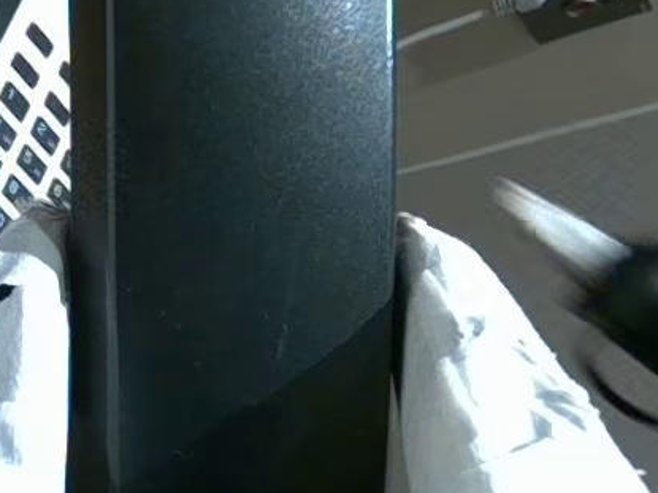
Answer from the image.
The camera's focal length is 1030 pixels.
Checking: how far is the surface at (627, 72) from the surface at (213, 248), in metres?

0.911 m

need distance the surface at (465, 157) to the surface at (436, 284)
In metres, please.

1.011 m

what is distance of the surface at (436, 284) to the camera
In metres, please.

0.126 m

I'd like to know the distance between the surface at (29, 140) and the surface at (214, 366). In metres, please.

0.301 m

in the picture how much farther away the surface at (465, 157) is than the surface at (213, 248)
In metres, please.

1.001 m

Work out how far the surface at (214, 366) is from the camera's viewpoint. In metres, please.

0.124 m

